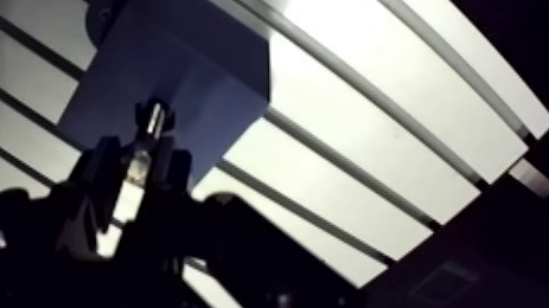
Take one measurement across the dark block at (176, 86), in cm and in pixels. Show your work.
Physical size ~ 7.3 cm
Opposite edges: (99, 46), (249, 124)
Apparent size = sqrt((249 - 99)**2 + (124 - 46)**2) = 169 px
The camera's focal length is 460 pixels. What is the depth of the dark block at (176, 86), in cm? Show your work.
Depth = focal length * physical size / apparent size = 460 * 7.3 / 169 = 19.9 cm
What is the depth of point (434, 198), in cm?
30.1
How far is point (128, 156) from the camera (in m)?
0.176
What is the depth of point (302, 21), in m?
0.246
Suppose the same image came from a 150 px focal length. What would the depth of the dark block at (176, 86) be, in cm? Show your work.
Depth = focal length * physical size / apparent size = 150 * 7.3 / 169 = 6.5 cm
